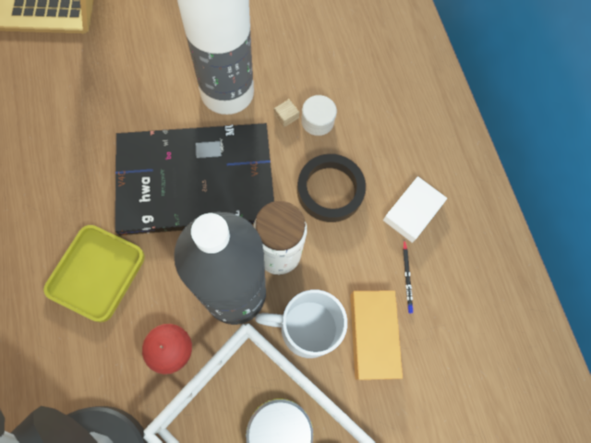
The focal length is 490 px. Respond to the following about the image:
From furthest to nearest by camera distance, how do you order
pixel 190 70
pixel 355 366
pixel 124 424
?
pixel 190 70
pixel 355 366
pixel 124 424

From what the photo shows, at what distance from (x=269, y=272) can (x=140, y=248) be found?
19.2cm

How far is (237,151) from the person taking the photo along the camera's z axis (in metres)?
0.746

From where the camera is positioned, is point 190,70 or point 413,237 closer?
point 413,237

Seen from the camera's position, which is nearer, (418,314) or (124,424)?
(124,424)

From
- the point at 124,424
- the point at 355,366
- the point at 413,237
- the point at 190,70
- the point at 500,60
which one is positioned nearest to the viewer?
the point at 124,424

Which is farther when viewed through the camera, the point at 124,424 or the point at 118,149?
the point at 118,149

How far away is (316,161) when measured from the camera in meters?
0.744

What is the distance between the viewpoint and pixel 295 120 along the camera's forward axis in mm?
790

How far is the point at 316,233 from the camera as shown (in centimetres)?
73.4

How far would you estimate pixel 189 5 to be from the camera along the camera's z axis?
568 mm

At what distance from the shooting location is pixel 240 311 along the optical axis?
0.574 metres

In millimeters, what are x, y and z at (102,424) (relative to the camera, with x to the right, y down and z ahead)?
(-240, 253, 606)

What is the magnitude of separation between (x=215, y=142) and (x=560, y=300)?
672mm

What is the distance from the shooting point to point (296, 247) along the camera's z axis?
1.959ft

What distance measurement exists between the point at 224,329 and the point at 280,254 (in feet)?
0.537

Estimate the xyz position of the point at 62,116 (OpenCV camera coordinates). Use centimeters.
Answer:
(-37.1, -16.7, 77.3)

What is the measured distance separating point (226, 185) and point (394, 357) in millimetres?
343

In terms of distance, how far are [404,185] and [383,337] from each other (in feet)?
0.798

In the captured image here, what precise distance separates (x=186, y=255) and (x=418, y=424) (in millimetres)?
418

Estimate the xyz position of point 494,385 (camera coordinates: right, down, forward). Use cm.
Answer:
(27.8, 22.9, 67.7)

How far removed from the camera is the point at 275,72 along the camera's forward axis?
0.818 metres

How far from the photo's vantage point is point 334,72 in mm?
824
